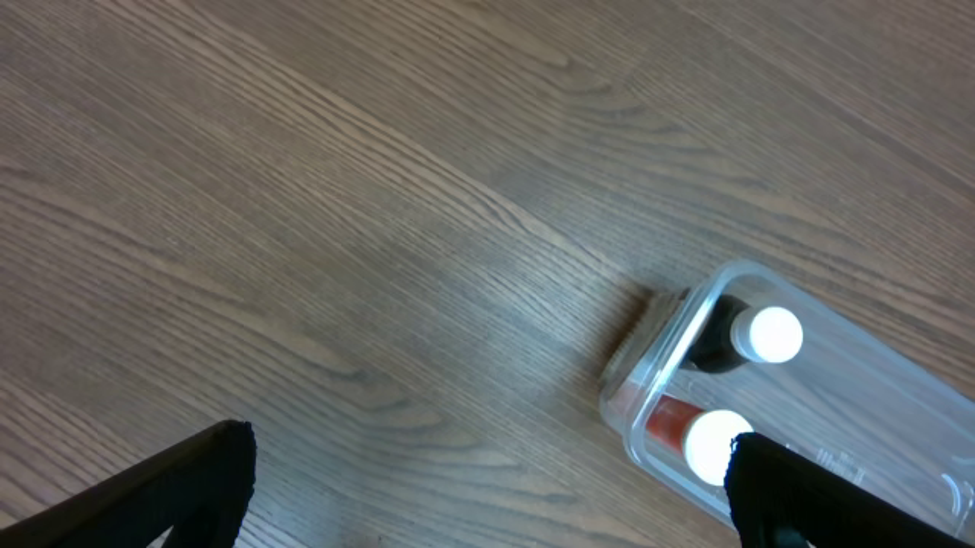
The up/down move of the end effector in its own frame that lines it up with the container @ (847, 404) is 7.3in down.
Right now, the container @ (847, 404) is 15.9in from the gripper tips.
